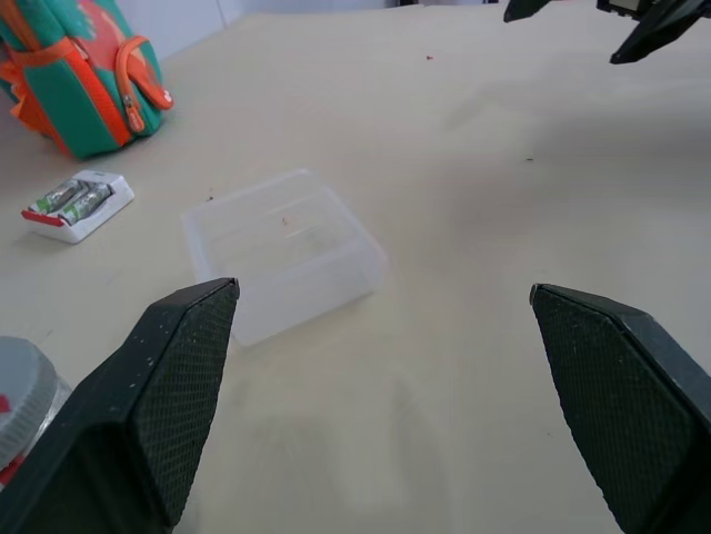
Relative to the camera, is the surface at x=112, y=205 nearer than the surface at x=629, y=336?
no
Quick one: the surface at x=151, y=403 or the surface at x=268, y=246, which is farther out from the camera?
Probably the surface at x=268, y=246.
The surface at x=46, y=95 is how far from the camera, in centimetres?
Estimated at 43.4 centimetres.
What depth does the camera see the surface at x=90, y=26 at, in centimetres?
The camera is 43.7 centimetres from the surface at x=90, y=26.
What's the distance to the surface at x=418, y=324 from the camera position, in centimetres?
Looks like 23.5 centimetres.
